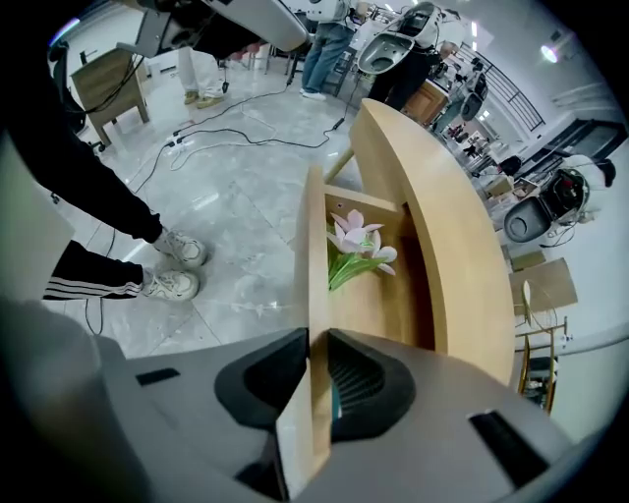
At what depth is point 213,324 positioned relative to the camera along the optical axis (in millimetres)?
411

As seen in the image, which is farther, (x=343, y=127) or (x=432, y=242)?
(x=343, y=127)

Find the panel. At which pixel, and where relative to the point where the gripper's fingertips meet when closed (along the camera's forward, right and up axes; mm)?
(317, 264), offset (5, 8, 45)

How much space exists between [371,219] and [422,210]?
65mm

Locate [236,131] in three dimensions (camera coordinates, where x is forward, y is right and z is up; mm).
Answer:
(731, -519, 799)

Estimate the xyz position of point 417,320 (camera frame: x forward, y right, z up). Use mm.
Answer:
(186, 149, -98)

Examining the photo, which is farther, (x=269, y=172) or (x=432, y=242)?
(x=269, y=172)

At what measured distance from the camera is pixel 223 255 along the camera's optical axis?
19.41 inches

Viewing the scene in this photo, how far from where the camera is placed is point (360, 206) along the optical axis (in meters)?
0.154

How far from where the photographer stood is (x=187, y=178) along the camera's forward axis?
539mm

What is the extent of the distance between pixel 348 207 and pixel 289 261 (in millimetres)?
434

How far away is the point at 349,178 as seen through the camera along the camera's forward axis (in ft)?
2.734

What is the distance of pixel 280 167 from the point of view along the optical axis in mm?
712

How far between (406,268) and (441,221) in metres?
0.084

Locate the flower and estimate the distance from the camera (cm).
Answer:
[355,247], 14.9 cm

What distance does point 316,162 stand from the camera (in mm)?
804

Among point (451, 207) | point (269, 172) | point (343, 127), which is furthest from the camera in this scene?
point (343, 127)

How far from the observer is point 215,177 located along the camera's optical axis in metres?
0.585

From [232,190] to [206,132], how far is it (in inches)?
23.78
